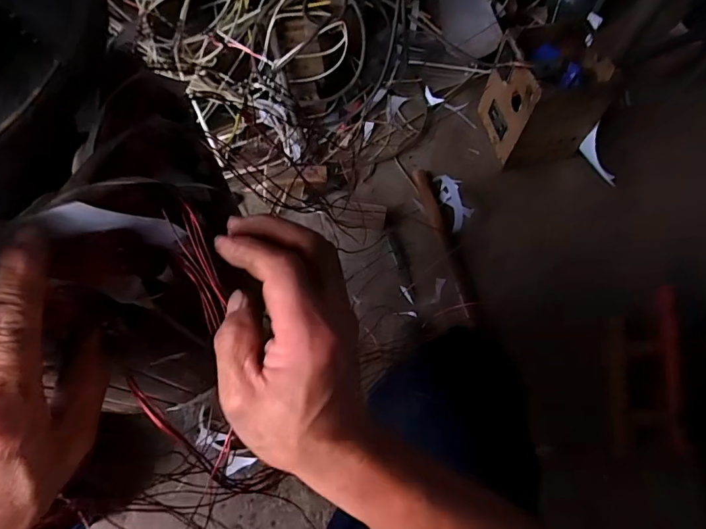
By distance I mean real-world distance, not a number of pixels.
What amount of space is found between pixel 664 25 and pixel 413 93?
0.695m

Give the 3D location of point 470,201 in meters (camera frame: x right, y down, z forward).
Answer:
(0.304, -0.163, 1.168)

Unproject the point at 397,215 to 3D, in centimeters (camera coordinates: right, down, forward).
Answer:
(10.1, -10.9, 102.3)

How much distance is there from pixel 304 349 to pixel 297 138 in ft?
2.885

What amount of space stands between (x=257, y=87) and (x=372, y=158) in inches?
11.64

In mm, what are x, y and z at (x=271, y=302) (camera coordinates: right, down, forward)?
(-39, 19, 225)

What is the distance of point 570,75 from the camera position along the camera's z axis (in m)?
0.973

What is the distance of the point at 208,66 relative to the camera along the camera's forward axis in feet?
3.267

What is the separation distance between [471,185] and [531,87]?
12.20 inches

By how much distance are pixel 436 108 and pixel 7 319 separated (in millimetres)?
1079

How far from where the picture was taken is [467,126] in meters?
1.105

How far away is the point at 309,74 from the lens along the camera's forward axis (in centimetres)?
101.3

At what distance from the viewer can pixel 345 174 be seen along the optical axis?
41.89 inches

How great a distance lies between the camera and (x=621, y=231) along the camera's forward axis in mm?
966

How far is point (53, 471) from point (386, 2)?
3.270 ft

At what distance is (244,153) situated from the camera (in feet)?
3.424

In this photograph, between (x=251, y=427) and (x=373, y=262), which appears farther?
(x=373, y=262)

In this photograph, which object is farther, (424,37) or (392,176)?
(424,37)

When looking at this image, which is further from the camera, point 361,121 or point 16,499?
point 361,121

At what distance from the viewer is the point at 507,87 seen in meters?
0.978

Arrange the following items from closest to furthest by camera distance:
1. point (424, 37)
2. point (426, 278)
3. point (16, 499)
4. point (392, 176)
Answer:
point (16, 499), point (426, 278), point (392, 176), point (424, 37)

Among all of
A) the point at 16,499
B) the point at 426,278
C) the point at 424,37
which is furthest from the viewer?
the point at 424,37

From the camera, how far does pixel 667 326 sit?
75.2 cm
